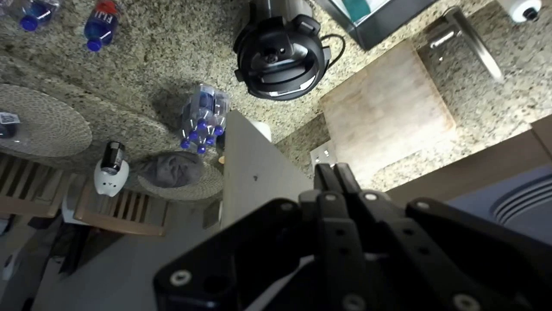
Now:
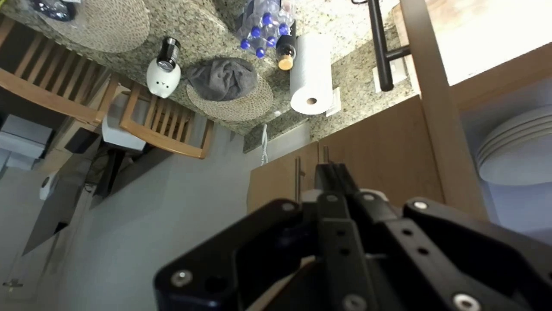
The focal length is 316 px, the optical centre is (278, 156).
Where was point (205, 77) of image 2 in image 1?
[152, 172]
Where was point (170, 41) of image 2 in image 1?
[114, 145]
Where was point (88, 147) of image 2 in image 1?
[50, 224]
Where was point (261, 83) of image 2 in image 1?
[210, 168]
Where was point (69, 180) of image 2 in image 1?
[34, 256]
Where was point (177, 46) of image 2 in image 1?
[121, 148]
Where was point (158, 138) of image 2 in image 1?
[116, 223]
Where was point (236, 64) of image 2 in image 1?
[181, 158]
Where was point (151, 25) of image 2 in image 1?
[93, 133]
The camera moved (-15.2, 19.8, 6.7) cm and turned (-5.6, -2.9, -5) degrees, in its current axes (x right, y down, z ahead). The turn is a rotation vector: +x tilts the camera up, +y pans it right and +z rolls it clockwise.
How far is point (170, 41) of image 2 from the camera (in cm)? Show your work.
Same point in image 1: (114, 145)
Lens distortion: small
With the camera's turn undone = (114, 145) rotated by (5.6, 2.9, 5) degrees = (135, 101)
Disparity in y = 101 − 41 = 60 px
Pixels from centre = 101 − 156 = -55 px
Depth = (focal length × move down − pixels from centre × move ahead) ÷ disparity = (316 × 19.8 − (-55) × 6.7) ÷ 60 = (6256.8 − (-368.5)) ÷ 60 = 6625.3 ÷ 60 = 110.4 cm
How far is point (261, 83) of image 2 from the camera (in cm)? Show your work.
Same point in image 1: (210, 168)
Lens distortion: small
With the camera's turn undone = (210, 168) rotated by (5.6, 2.9, 5) degrees = (227, 132)
Disparity in y = 132 − 83 = 49 px
Pixels from centre = 132 − 156 = -24 px
Depth = (focal length × move down − pixels from centre × move ahead) ÷ disparity = (316 × 19.8 − (-24) × 6.7) ÷ 49 = (6256.8 − (-160.8)) ÷ 49 = 6417.6 ÷ 49 = 131.0 cm
